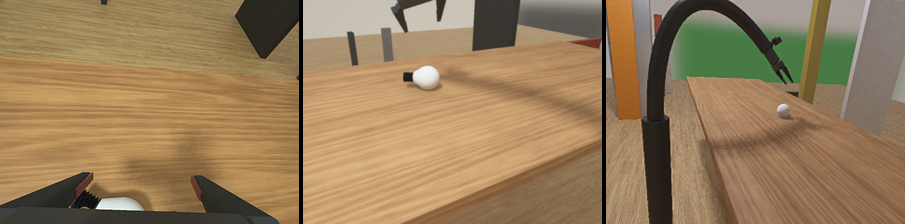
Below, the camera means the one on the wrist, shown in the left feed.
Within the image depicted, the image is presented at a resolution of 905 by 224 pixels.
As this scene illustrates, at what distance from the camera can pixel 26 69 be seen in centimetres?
37.4

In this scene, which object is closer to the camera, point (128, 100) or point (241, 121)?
point (128, 100)

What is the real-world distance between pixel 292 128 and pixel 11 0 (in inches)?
68.27

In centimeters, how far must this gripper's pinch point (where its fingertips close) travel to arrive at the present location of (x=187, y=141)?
22.2

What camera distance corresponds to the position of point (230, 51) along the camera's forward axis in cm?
177.8

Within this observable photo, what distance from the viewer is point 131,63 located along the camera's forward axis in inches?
55.32

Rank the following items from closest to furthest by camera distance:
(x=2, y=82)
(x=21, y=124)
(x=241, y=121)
(x=21, y=124)
(x=2, y=82)
(x=241, y=121)

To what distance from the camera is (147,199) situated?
30.3 centimetres

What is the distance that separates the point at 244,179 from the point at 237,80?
23.8cm

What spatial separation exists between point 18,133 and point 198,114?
0.29 metres

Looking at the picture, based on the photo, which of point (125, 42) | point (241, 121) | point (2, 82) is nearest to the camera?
point (2, 82)

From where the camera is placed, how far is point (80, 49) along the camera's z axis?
4.456 feet

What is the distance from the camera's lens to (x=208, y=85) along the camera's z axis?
18.50 inches

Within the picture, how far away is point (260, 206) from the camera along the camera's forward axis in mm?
340

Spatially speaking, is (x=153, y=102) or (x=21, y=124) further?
(x=153, y=102)

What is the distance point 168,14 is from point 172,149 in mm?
1748

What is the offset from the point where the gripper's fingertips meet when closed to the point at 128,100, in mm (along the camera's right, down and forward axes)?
(-30, -68, 229)

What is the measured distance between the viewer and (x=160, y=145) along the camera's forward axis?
1.172ft

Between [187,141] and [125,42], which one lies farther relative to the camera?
[125,42]

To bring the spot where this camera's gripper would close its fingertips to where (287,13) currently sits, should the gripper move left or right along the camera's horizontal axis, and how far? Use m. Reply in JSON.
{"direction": "right", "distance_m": 0.994}

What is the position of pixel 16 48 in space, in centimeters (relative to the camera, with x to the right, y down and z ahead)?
(-73.7, -35.4, 123.7)

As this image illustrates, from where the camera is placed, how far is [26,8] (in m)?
1.45

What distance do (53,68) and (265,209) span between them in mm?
415

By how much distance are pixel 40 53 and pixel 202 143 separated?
3.905 ft

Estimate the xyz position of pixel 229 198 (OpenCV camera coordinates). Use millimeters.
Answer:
(40, 43, 111)

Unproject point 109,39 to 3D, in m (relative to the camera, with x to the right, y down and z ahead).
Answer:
(-0.269, -0.483, 1.482)
